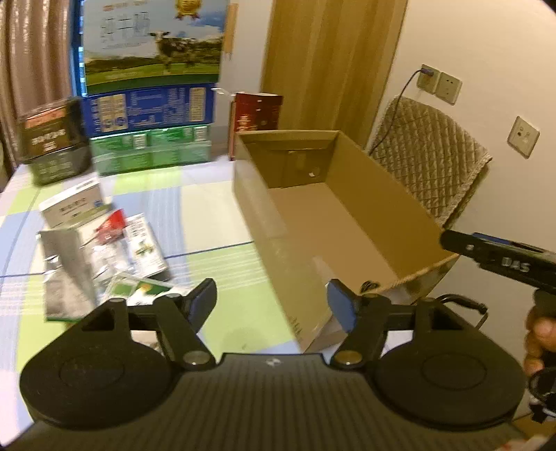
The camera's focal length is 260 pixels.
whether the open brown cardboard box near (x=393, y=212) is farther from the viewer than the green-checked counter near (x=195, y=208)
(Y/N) N
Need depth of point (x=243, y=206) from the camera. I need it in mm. 443 mm
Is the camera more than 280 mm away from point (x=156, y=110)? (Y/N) Y
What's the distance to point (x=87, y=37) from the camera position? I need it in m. 0.282 m
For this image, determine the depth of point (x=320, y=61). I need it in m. 0.693 m
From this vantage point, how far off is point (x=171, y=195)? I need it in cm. 47.4 cm
